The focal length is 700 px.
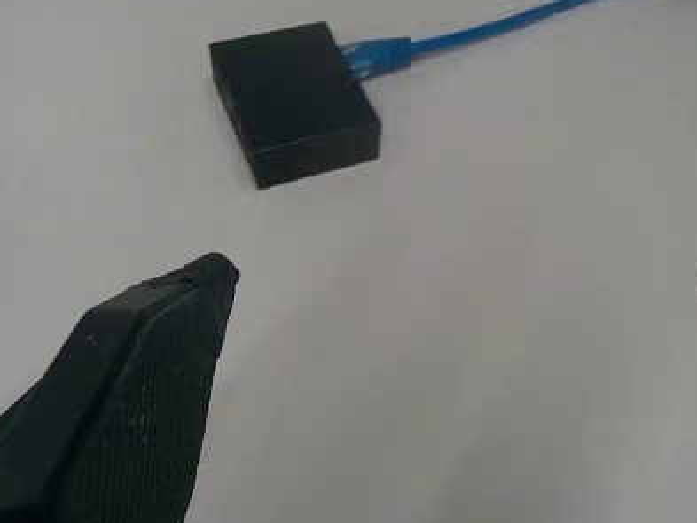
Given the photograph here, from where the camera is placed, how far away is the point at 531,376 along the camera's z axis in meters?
0.198

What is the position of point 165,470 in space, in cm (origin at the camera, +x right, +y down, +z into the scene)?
(-1.9, 2.3, 7.9)

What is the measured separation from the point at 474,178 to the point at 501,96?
4.1 cm

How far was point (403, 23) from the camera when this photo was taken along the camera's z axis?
0.900 feet

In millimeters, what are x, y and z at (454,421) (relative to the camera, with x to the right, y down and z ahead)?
(29, 43, 189)

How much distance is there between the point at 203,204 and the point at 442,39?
11.5cm

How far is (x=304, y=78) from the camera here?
0.246 metres

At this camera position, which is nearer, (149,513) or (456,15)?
(149,513)

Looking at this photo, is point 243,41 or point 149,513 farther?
point 243,41

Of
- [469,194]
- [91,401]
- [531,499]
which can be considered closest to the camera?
[91,401]

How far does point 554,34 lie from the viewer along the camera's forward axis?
277 millimetres

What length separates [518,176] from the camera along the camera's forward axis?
0.237 metres

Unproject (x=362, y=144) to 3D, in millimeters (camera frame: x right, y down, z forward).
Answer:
(5, -40, 237)

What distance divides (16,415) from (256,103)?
7.23 inches

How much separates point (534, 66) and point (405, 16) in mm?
56

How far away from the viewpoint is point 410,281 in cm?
21.3

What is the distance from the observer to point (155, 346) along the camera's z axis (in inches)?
3.01

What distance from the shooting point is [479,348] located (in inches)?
7.92

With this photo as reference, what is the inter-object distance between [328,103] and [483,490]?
0.440 ft

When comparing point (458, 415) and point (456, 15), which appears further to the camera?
point (456, 15)

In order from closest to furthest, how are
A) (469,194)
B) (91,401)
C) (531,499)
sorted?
(91,401), (531,499), (469,194)

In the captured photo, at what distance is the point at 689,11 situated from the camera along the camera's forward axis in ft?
0.954

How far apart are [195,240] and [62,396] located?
154mm
